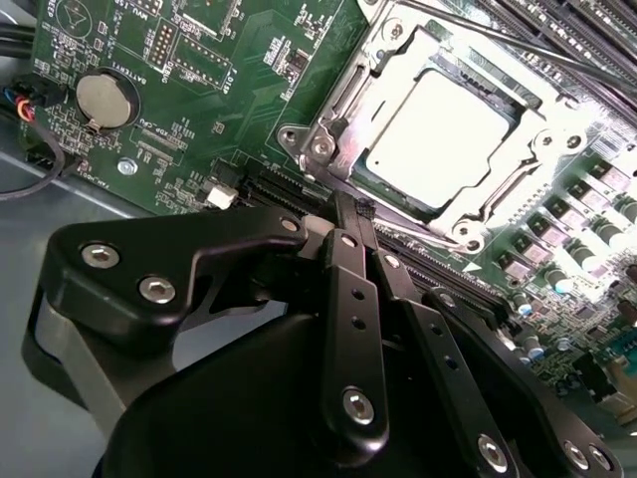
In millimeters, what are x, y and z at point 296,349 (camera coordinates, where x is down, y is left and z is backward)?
(23, 4, -79)

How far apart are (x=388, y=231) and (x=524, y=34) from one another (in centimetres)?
8.8

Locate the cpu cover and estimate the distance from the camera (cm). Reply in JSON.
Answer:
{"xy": [343, 114], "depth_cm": 14.3}

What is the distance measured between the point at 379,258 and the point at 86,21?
0.13 m

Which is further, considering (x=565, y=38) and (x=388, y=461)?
(x=565, y=38)

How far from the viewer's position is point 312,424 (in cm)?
6.3

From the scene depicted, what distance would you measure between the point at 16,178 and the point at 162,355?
13.1 centimetres

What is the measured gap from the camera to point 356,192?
0.17 m

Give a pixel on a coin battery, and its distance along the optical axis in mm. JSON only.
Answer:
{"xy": [105, 100], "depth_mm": 145}

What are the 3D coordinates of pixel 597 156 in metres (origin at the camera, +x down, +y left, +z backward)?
(-0.032, -0.110, -0.153)

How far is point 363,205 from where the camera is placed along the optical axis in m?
0.15

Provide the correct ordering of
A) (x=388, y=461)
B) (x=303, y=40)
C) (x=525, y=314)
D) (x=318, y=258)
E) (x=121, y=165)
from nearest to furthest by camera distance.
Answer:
(x=388, y=461)
(x=318, y=258)
(x=303, y=40)
(x=121, y=165)
(x=525, y=314)

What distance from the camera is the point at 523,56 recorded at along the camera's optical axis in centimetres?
13.5

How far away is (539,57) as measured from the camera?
0.441 feet

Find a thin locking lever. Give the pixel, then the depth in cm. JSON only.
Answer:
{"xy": [411, 231], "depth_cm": 17.2}

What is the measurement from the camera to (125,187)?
17.0 centimetres

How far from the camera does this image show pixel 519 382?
9.3cm

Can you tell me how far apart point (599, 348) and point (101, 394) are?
0.776ft

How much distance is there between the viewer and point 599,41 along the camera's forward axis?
5.13 inches

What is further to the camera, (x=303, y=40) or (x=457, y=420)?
(x=303, y=40)
